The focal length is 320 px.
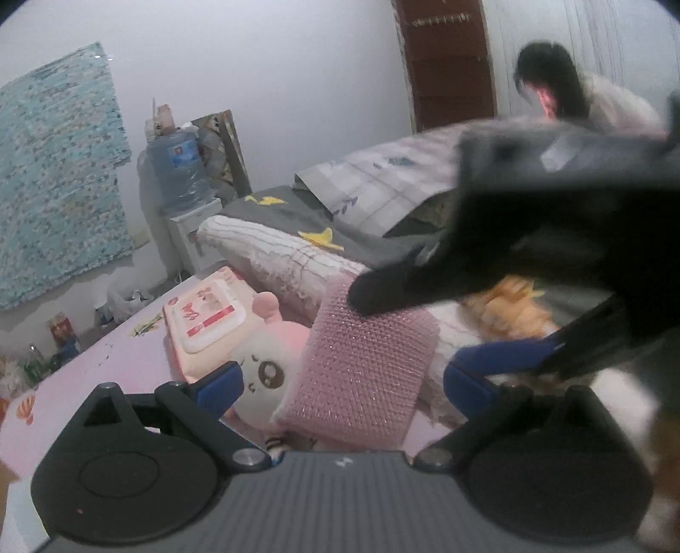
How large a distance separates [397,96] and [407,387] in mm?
2744

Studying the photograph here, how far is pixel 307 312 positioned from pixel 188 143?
4.612 feet

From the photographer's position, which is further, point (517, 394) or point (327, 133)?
point (327, 133)

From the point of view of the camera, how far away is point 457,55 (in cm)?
191.5

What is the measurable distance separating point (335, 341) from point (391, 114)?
263.3 centimetres

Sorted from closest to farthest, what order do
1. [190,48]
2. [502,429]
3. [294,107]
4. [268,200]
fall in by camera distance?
[502,429]
[268,200]
[190,48]
[294,107]

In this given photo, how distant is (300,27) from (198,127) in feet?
3.477

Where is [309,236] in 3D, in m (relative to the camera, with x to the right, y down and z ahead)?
(-0.040, -0.065, 0.357)

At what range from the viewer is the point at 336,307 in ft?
0.679

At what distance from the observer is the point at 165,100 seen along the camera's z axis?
1.249 m

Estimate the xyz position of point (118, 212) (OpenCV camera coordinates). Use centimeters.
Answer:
(-118.1, -42.9, 132.1)

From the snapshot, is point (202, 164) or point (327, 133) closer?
point (202, 164)

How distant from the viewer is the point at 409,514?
1.76 inches

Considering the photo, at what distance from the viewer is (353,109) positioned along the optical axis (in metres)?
2.053

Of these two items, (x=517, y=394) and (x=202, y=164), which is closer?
(x=517, y=394)

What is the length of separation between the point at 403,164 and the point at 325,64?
1.886 meters

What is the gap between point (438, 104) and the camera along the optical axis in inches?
90.52

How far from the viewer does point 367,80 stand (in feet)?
6.707

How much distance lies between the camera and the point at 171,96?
1.259 metres

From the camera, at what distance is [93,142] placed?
1.093 m

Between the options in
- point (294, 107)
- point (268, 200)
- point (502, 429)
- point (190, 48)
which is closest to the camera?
point (502, 429)

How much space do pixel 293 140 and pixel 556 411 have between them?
6.722 ft

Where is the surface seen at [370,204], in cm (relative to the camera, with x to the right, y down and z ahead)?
(3.6, -12.3, 42.6)
